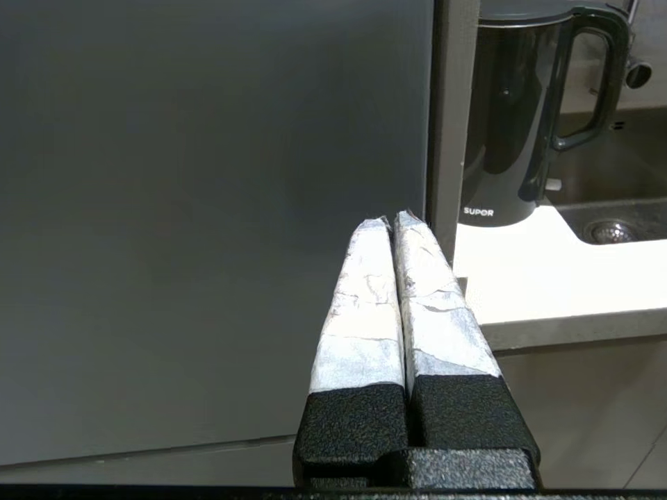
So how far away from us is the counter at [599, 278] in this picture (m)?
0.446
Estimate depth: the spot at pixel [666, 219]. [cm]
85.3
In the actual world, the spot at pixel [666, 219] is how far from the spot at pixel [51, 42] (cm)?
101.5
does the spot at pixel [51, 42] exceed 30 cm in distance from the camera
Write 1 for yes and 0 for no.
0
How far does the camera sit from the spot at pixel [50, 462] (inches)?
15.2
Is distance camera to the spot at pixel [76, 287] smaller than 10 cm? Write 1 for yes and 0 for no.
0
